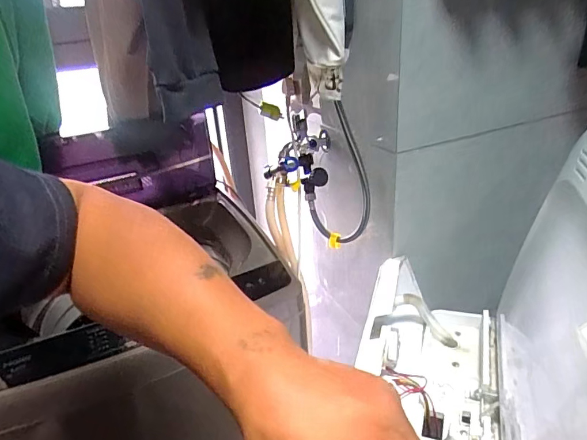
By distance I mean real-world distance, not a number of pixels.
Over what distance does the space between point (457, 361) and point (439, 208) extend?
0.27 metres

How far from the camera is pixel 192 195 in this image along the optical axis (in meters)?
1.04

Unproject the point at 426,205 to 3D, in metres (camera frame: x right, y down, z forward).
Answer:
(0.227, -0.025, 0.747)

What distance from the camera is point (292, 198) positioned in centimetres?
83.4

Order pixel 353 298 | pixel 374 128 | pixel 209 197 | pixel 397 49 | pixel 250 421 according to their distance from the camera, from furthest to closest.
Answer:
pixel 209 197
pixel 353 298
pixel 374 128
pixel 397 49
pixel 250 421

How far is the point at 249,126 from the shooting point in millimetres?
1291

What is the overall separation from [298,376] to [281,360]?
0.048ft

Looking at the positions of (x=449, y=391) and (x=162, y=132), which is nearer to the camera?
(x=449, y=391)

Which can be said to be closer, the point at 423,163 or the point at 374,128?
the point at 423,163

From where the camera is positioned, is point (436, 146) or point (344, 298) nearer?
point (436, 146)

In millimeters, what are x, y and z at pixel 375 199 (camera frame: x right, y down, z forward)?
(144, -36, 768)

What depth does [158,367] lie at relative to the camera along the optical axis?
654mm

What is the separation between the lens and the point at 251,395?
23.4 centimetres

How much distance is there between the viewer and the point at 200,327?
26.8cm

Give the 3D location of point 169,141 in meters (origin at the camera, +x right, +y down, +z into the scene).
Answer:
(-0.334, -0.211, 1.175)

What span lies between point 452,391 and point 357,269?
0.35 m

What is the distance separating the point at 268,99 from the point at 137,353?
58.1cm

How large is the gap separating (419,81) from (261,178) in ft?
2.93

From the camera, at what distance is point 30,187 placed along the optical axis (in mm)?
292

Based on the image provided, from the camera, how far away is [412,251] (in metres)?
0.81

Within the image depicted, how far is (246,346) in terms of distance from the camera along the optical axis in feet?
0.83

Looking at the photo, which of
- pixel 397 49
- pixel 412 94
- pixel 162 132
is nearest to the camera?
pixel 397 49

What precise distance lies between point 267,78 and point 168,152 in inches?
30.09
